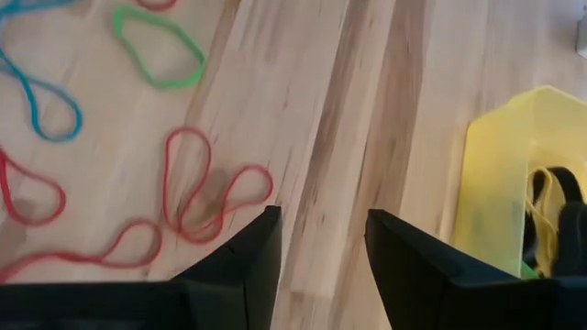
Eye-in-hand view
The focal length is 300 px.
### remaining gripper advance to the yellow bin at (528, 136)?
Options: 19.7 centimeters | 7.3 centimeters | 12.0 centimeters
12.0 centimeters

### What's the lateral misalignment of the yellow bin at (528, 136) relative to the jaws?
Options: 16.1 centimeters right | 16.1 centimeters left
16.1 centimeters right

